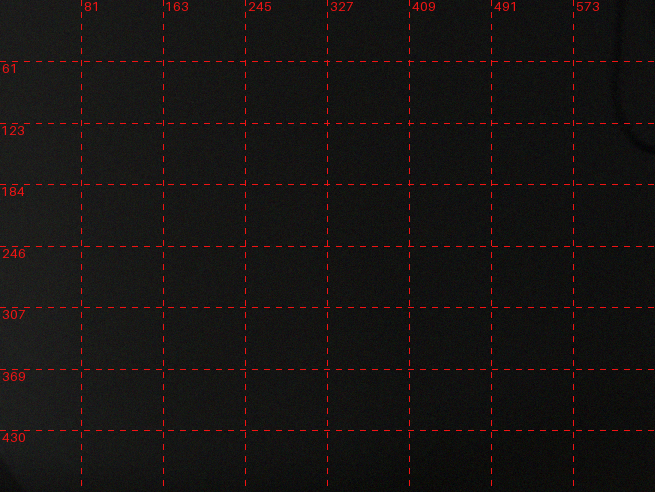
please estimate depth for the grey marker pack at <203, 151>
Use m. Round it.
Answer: 0.05 m
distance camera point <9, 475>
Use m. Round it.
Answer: 0.05 m
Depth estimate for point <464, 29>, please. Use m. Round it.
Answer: 0.05 m
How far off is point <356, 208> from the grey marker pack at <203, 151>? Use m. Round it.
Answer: 0.01 m
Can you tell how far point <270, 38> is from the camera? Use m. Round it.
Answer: 0.05 m
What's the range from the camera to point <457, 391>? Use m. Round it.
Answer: 0.05 m
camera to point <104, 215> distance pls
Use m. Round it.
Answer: 0.05 m
